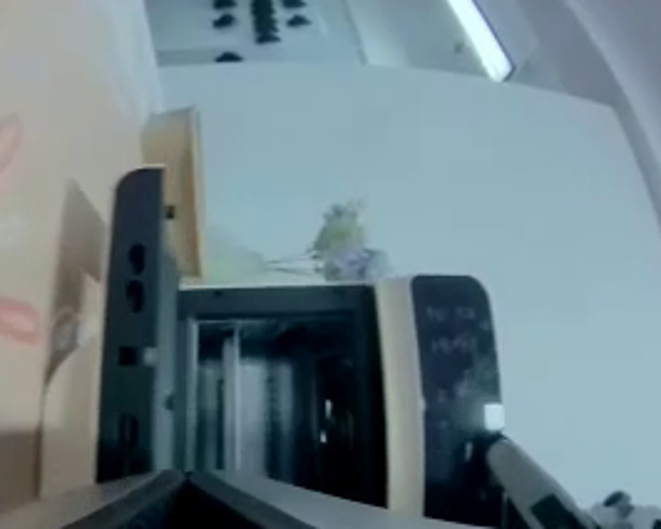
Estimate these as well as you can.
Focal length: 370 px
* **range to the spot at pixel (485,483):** 26 cm
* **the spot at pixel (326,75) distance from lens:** 88 cm
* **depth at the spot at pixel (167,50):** 280 cm
